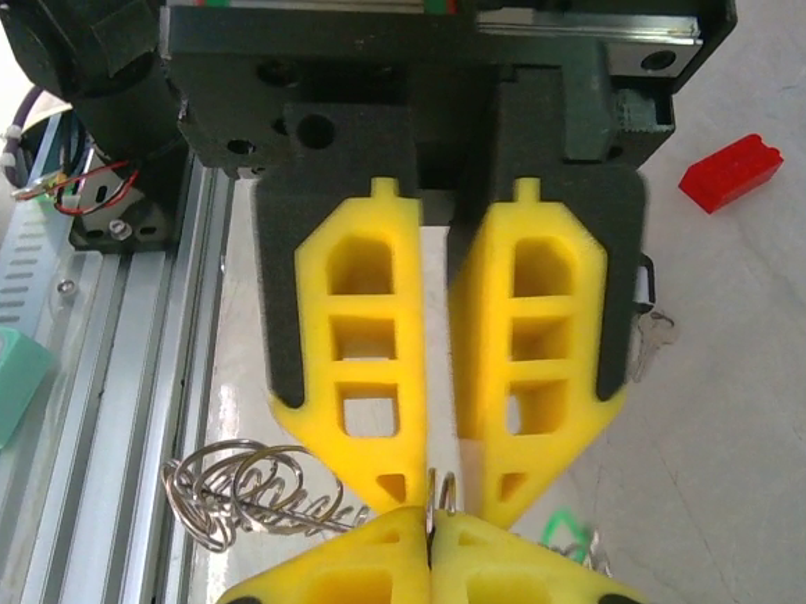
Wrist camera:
fingertips → the small silver key at pixel (655, 338): 282 mm
